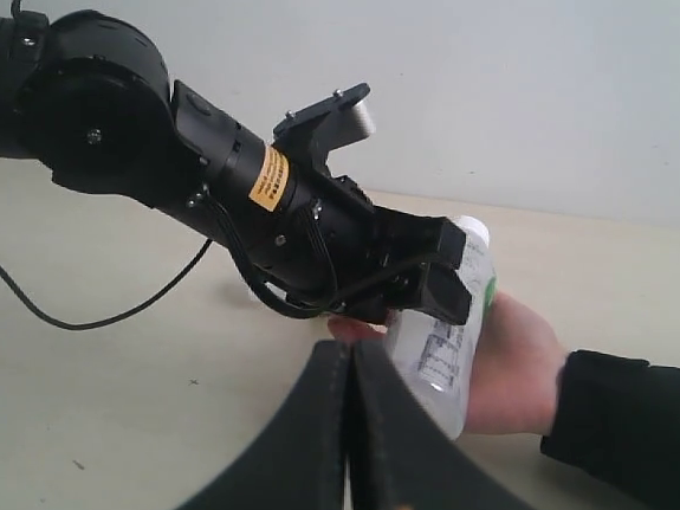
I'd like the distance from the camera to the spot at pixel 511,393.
35.3cm

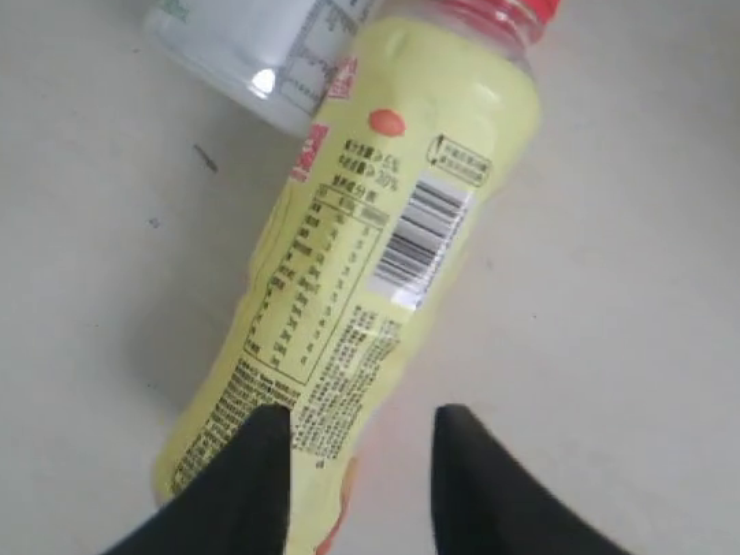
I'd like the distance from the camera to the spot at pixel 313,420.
19.5cm

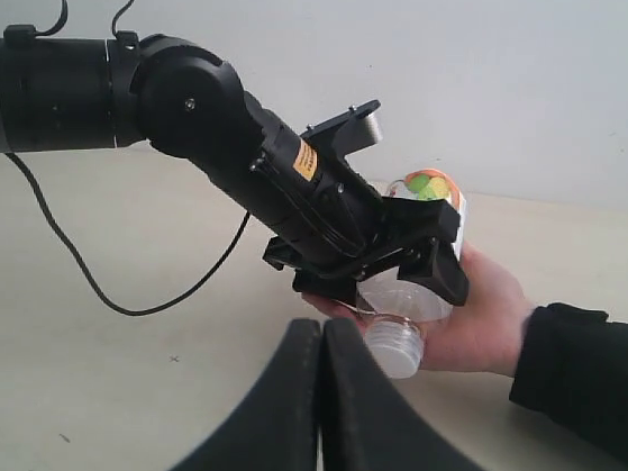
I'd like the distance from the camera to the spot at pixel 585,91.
61.9cm

